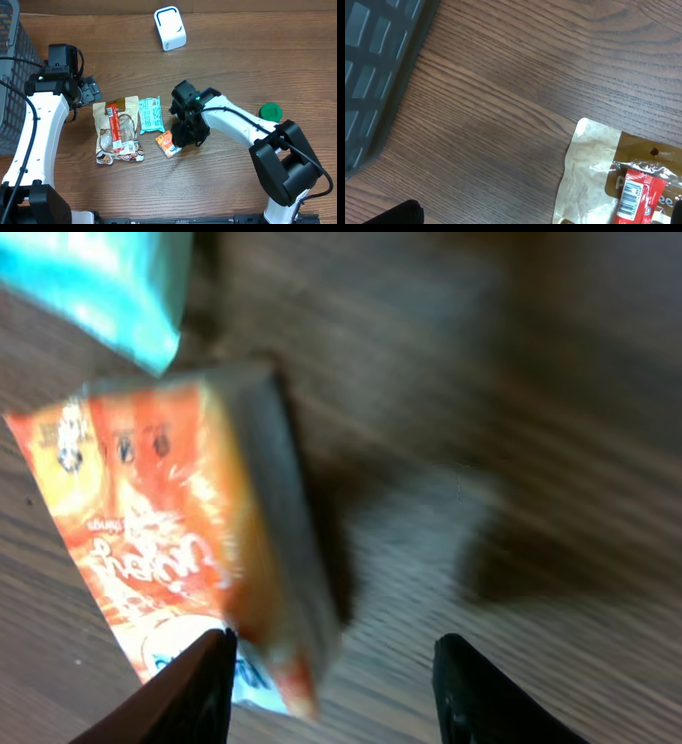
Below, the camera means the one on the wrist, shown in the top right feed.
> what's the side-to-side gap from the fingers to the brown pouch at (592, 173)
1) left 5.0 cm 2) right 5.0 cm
2
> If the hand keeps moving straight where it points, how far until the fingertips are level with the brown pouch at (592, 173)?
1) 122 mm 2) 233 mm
1
